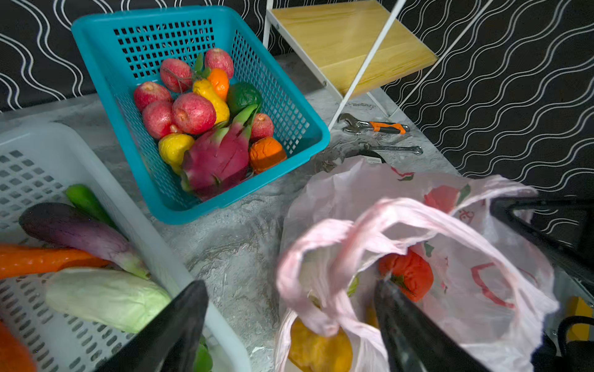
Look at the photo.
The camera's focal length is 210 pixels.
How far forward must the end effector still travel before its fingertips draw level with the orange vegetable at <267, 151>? Close to 10.0 in.
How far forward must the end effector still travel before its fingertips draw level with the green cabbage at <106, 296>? Close to 3.2 in.
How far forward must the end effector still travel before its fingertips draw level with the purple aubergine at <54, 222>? Close to 5.2 in.
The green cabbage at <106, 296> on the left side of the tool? yes
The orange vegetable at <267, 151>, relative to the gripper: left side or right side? From what I can see, left.
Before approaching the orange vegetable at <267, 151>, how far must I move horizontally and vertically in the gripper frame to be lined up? The in-plane displacement from the gripper axis to the orange vegetable at <267, 151> amounts to 1.4 in to the left and 1.3 in down.
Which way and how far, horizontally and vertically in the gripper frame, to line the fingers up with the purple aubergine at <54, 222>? Shift 10.7 in to the left and 2.7 in down.
